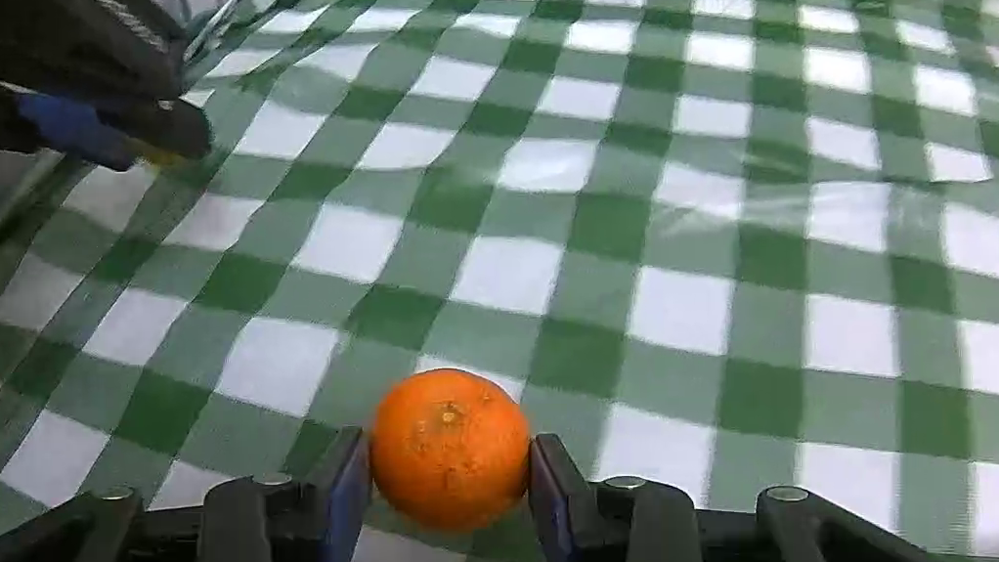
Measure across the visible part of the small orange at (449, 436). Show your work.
Physical span ≈ 3.1 cm
Opposite edges: (443, 529), (454, 369)
Span in the image = √((454 - 443)² + (529 - 369)²) = 160 px
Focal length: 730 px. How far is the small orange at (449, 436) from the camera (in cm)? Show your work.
Depth = focal length × physical span / span in the image = 730 × 3.1 / 160 = 14.1 cm
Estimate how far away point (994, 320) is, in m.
0.22
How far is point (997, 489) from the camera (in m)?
0.18
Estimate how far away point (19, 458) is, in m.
0.21
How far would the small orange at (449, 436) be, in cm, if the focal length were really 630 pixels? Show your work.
Depth = focal length × physical span / span in the image = 630 × 3.1 / 160 = 12.2 cm
